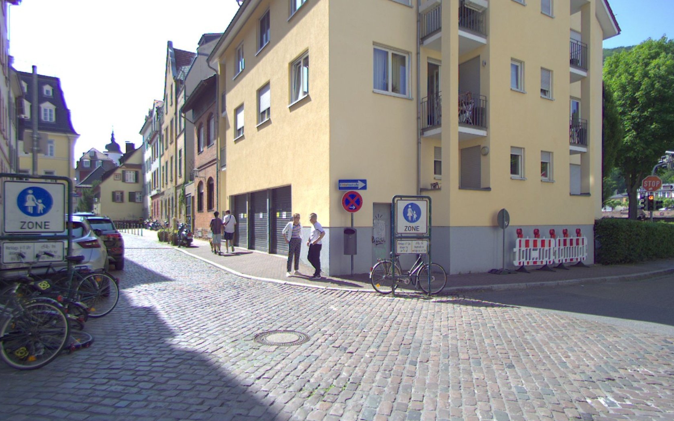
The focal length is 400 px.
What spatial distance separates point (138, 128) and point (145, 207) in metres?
11.8

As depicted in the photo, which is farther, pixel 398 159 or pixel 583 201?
pixel 583 201

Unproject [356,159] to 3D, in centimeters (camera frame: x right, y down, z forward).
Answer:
(56, -139, 1138)

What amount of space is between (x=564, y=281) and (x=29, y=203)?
11.9m

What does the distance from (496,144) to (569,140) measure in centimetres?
435

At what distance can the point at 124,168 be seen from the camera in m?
58.4

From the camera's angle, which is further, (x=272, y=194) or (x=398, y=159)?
(x=272, y=194)

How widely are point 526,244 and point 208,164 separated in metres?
17.0

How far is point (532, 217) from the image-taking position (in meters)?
13.6

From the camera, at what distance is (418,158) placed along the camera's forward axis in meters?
12.7

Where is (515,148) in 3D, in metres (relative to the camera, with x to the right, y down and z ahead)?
(5.91, -1.99, 13.24)

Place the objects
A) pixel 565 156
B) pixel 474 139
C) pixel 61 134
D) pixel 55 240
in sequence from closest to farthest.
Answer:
1. pixel 55 240
2. pixel 474 139
3. pixel 565 156
4. pixel 61 134

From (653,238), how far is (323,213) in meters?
16.1

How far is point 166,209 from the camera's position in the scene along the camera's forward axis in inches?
1508

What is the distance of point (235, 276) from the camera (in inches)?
418

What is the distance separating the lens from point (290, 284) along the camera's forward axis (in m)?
9.26

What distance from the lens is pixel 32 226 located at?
19.4 feet

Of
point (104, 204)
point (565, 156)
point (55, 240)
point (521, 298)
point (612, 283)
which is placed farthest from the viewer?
point (104, 204)

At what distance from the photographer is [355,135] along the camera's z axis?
11.4m

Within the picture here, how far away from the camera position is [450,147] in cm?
1158

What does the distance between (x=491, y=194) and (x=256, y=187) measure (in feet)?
30.2

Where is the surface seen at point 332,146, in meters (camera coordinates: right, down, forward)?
(-0.12, -1.69, 11.04)

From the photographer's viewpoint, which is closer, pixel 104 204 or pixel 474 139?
pixel 474 139
